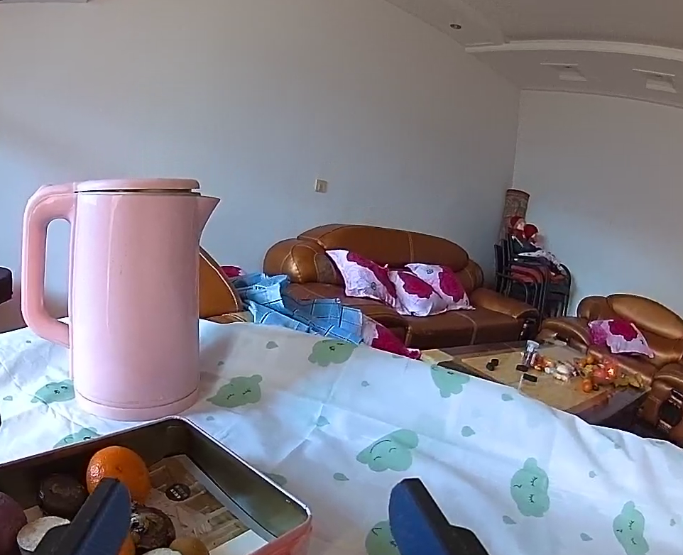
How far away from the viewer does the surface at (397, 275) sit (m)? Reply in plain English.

The camera is 2.83 metres from the surface at (397, 275).

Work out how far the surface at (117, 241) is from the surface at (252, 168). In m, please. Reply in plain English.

It's about 2.48 metres.

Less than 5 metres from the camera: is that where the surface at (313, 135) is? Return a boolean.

True

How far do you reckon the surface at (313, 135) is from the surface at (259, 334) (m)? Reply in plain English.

Straight line: 2.67 metres.

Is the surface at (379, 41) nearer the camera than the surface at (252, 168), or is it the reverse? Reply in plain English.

The surface at (252, 168) is in front.

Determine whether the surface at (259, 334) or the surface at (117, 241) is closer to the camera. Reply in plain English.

The surface at (117, 241), it seems.

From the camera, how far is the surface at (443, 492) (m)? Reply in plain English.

0.33 metres, roughly.

